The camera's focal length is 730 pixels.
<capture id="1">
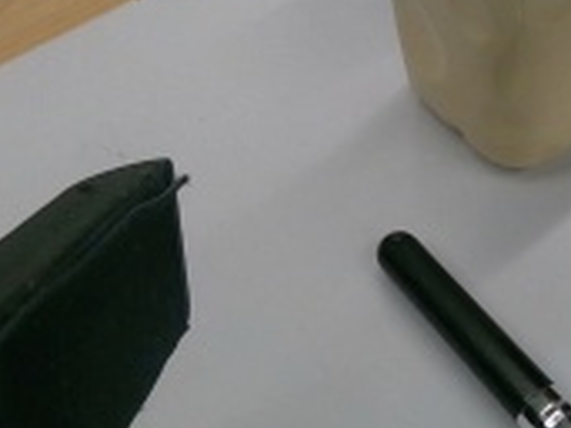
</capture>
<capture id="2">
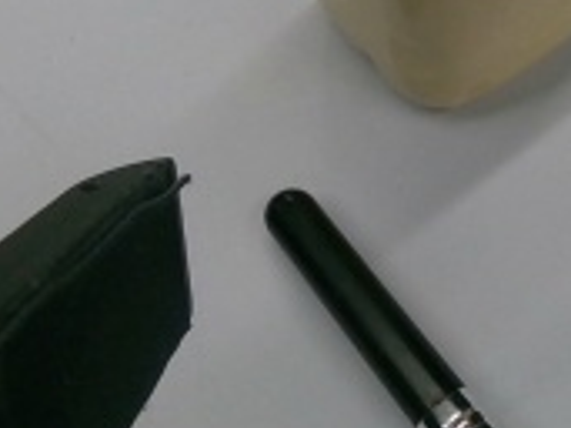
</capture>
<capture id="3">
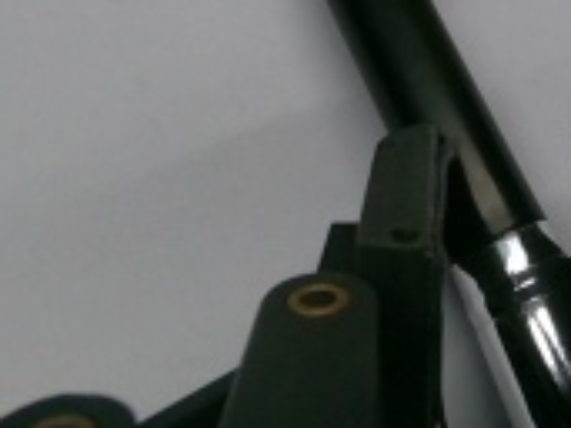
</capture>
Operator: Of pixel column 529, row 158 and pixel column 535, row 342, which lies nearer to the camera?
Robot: Pixel column 535, row 342
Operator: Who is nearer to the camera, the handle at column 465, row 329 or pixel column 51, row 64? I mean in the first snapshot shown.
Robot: The handle at column 465, row 329
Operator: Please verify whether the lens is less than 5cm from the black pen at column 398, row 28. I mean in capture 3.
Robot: No
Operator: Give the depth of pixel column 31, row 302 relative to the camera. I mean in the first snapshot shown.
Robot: About 7.1cm
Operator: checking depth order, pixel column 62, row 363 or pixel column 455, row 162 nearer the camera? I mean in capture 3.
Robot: Pixel column 455, row 162
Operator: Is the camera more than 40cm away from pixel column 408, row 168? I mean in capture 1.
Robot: No
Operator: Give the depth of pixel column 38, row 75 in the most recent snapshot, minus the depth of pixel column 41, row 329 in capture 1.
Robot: 6.2cm
